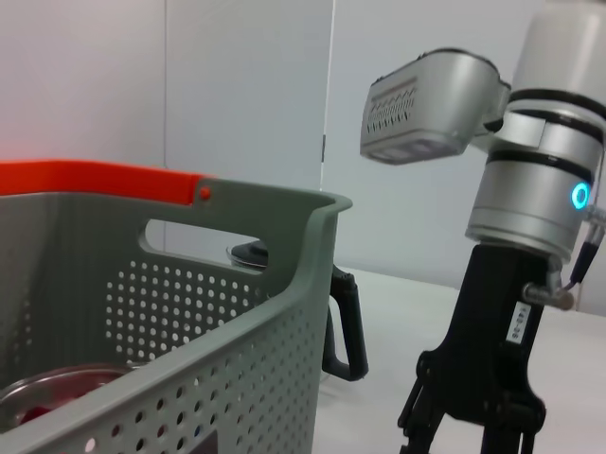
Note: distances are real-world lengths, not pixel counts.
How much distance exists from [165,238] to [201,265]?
0.605ft

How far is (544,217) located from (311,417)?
172 mm

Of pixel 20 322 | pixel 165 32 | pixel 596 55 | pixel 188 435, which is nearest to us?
pixel 188 435

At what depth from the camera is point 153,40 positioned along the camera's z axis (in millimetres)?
533

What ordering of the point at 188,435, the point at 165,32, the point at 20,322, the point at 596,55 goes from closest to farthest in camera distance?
the point at 188,435
the point at 596,55
the point at 20,322
the point at 165,32

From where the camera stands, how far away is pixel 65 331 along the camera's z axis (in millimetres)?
455

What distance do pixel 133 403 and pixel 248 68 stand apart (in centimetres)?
55.2

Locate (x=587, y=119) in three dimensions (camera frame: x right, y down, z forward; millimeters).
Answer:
(147, -56, 295)

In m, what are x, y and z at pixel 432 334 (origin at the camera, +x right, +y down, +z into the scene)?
(0.157, 0.120, 0.669)

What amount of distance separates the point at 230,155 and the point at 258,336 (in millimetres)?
443

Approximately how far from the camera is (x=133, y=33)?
509 mm

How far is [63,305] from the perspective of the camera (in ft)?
1.48

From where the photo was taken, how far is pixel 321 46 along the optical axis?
84.6cm

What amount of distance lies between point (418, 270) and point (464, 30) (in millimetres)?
350

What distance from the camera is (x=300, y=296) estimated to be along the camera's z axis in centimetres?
27.8

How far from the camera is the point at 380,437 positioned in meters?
0.45

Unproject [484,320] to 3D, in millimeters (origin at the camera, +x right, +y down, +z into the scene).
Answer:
(100, 48, 308)

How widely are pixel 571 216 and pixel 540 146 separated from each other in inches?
1.56

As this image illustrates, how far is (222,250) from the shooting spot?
0.69 meters

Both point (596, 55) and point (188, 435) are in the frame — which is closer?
point (188, 435)

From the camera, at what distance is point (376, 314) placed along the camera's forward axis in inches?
28.42

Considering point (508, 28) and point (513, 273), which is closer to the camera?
point (513, 273)

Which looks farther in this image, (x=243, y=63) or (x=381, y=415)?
(x=243, y=63)
